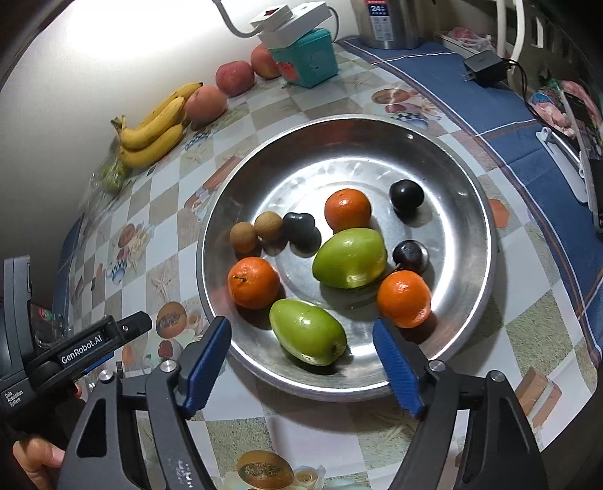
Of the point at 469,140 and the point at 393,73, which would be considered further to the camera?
the point at 393,73

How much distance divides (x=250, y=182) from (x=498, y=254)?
233mm

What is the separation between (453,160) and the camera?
14.0cm

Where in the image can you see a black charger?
(484, 68)

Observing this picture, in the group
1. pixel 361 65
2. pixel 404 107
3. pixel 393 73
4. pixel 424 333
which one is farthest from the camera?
pixel 361 65

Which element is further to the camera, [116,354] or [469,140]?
[116,354]

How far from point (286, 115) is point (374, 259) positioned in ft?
0.775

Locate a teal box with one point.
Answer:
(307, 56)

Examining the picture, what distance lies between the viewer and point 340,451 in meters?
0.123

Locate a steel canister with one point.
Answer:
(388,22)

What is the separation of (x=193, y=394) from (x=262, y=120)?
32.0 centimetres

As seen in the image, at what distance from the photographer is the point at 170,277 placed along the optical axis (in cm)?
23.4

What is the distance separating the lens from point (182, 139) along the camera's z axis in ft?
1.142

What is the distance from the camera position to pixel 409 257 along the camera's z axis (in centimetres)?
14.4

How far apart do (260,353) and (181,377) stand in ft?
0.301

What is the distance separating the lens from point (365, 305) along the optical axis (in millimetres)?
161

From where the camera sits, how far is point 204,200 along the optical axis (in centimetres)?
25.5

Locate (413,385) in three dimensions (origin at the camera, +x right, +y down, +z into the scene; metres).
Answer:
(0.039, 0.043, 0.063)

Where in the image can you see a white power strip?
(290, 19)

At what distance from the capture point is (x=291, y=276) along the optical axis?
0.615 feet

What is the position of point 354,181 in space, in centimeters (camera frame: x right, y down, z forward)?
(4.9, -7.1, 19.9)

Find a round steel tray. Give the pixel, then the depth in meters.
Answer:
(467,210), 0.137 meters
